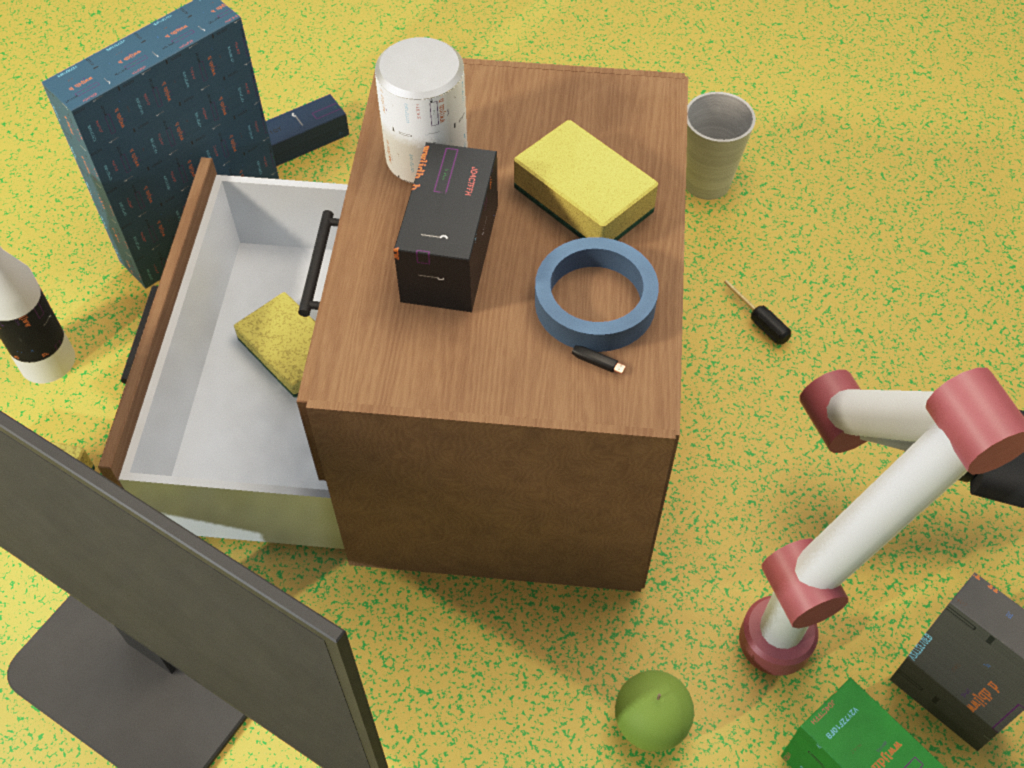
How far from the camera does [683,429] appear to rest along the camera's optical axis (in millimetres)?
1254

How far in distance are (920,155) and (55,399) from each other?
1.066 m

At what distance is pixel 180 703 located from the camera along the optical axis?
3.548 feet

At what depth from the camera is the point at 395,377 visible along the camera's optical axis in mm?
940

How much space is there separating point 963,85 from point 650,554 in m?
0.848

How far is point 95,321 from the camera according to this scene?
1333mm

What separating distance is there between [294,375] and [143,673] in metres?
0.335

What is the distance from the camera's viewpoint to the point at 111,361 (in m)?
1.303

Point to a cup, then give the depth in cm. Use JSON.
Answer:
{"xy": [711, 154], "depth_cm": 135.8}

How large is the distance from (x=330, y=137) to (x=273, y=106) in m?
0.104

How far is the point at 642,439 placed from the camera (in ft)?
2.999

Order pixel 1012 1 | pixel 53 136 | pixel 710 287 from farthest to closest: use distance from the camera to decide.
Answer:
pixel 1012 1 > pixel 53 136 > pixel 710 287

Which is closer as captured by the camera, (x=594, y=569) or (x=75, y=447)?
(x=594, y=569)

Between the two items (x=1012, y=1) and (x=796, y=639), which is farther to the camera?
(x=1012, y=1)

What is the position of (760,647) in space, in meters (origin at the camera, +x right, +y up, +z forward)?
(0.228, -0.242, 1.085)

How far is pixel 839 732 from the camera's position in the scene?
0.986 meters

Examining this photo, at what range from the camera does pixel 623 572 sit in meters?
1.119

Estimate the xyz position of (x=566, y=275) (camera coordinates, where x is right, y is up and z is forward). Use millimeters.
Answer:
(46, 92, 997)
